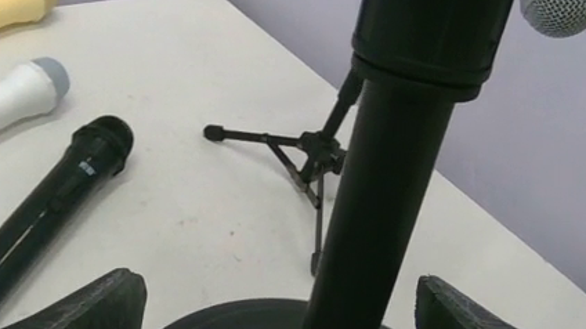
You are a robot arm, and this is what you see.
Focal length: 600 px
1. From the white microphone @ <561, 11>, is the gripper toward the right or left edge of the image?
left
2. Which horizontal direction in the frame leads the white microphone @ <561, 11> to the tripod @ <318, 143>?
left
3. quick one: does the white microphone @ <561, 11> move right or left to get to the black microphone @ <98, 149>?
left
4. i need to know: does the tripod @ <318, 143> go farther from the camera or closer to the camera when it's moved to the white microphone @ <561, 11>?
closer
